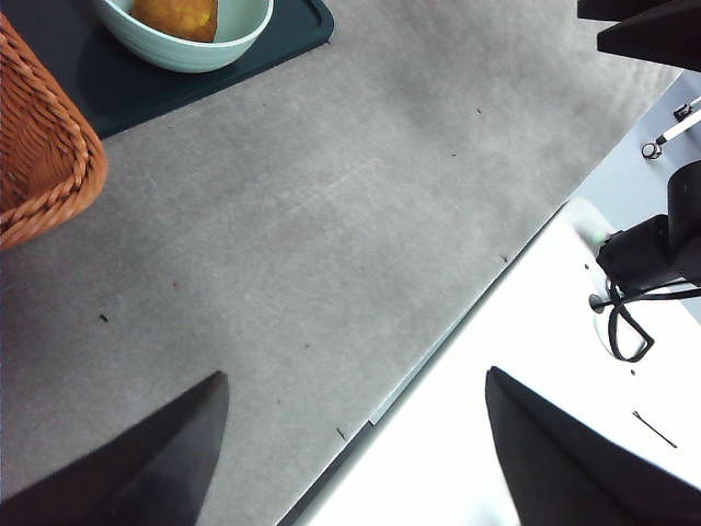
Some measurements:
[request] With pixel columns counted from the left edge, is the bowl at (242,21)'s column minus the centre column negative or positive?
1. positive
2. negative
[reply] 2.
[request] Suppose someone pokes the bowl at (242,21) so it slides left in the picture; does it go toward the centre or away from the centre of the frame?
1. toward the centre
2. away from the centre
[reply] 2.
